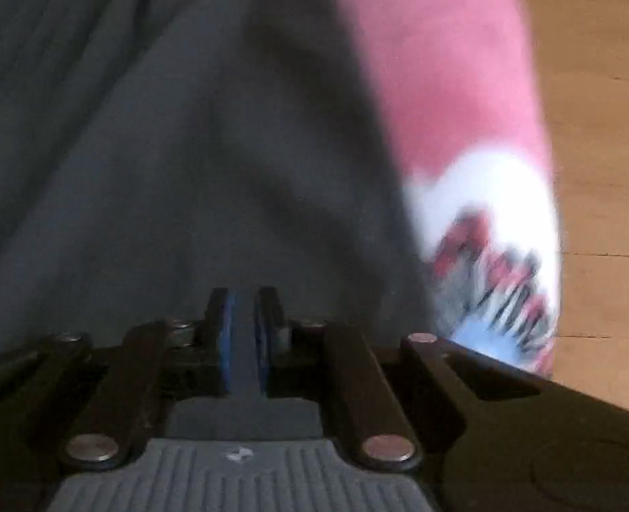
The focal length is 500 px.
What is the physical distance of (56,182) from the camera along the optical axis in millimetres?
265

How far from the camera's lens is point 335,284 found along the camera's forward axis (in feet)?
0.74

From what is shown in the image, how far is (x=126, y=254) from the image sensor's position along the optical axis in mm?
253

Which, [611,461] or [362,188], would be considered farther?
[362,188]

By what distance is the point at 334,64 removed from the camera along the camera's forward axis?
275 millimetres

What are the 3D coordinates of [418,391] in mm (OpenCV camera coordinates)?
(18, 23, 81)

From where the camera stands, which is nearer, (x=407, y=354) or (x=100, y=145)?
(x=407, y=354)

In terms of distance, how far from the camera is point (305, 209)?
0.24m

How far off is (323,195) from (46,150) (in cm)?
19.0

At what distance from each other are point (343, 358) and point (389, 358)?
1.1 cm

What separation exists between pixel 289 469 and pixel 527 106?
0.28m

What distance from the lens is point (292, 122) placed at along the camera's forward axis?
0.27m

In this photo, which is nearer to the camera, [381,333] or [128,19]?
[381,333]

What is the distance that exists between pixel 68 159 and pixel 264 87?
0.411 ft

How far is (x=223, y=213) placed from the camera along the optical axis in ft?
0.83

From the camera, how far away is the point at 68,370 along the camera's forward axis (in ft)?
0.24

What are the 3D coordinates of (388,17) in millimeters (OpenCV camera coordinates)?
(51, -149, 292)

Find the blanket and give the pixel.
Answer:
(445, 35)
